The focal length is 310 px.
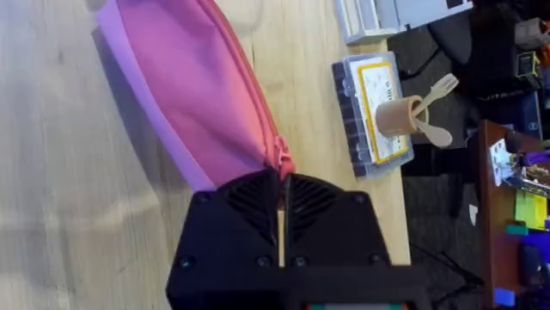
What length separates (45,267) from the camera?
0.27 m

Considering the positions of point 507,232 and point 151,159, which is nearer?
point 151,159

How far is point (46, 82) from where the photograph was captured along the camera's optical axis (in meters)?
0.27

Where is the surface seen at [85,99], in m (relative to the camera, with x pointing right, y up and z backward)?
(-0.178, 0.047, -0.290)

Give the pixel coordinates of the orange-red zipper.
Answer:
(271, 142)

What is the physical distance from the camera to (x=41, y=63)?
0.891 ft

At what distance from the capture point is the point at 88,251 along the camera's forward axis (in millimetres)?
285

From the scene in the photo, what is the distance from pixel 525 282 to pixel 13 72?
1716 millimetres

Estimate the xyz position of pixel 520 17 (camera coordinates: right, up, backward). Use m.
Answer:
(2.007, 1.103, -2.608)

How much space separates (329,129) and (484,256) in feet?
3.60

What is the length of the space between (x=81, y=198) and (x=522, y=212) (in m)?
1.63

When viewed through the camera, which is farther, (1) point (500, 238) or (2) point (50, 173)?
(1) point (500, 238)

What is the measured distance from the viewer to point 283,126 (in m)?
0.43

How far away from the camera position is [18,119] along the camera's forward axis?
260 mm

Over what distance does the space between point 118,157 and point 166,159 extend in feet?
0.15

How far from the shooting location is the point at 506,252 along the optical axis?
1262mm

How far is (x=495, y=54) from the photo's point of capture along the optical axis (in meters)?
2.60

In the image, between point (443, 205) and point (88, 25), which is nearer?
point (88, 25)
